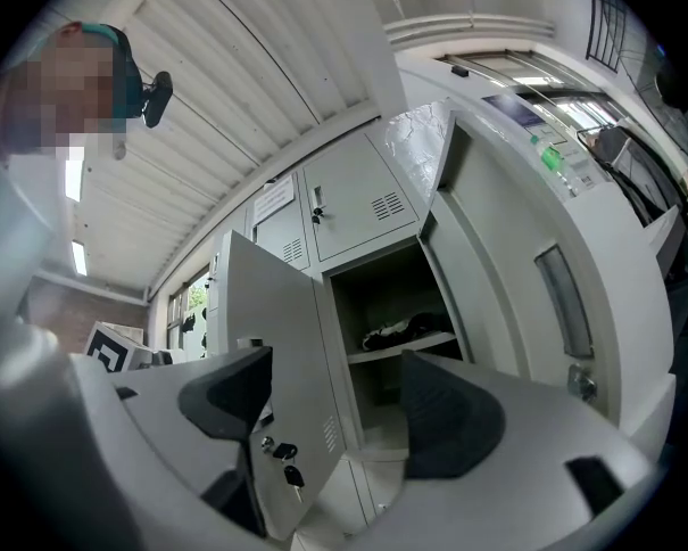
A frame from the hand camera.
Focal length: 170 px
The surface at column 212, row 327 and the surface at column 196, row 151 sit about one hundred sixty-four centimetres from each other.
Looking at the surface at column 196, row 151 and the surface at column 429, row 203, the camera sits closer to the surface at column 429, row 203.
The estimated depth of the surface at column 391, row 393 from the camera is sixty centimetres.
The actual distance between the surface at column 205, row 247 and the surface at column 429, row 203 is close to two hundred fifty-five centimetres.
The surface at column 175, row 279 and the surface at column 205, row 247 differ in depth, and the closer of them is the surface at column 205, row 247.
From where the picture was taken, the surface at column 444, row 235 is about twenty-six centimetres away.
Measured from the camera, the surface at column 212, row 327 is sixty-one centimetres away.
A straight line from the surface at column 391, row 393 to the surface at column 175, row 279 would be three hundred fifty-five centimetres long.
